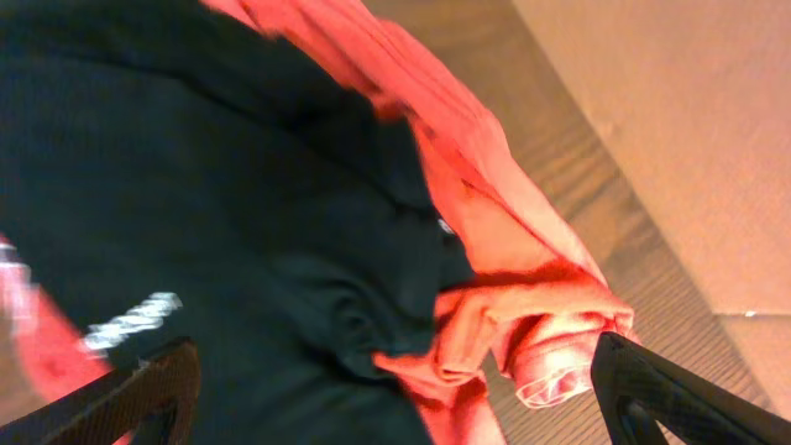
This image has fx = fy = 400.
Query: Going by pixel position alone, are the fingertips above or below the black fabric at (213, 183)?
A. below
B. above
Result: A.
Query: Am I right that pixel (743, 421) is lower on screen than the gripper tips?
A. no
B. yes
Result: B.
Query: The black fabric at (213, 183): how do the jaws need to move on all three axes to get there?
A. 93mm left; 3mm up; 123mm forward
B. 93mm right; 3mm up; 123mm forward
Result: A.
